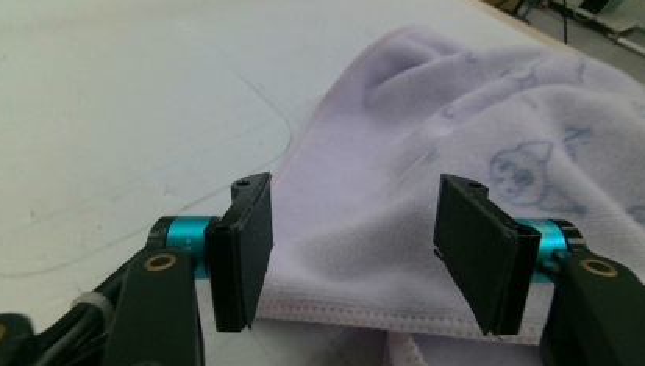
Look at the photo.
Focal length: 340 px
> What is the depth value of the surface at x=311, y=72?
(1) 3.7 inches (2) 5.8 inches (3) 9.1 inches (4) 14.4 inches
(3)
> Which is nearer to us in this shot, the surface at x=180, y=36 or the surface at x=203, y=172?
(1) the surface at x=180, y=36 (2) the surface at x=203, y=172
(2)
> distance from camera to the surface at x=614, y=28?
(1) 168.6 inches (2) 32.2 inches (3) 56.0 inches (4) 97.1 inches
(4)
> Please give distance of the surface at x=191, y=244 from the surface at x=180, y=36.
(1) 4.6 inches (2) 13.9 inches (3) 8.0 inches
(3)
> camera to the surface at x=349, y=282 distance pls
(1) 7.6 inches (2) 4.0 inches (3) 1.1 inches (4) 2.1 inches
(2)
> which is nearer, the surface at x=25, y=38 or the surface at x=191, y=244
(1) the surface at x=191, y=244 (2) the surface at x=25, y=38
(1)
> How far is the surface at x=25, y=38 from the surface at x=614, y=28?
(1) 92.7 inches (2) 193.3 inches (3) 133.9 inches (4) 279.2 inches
(3)
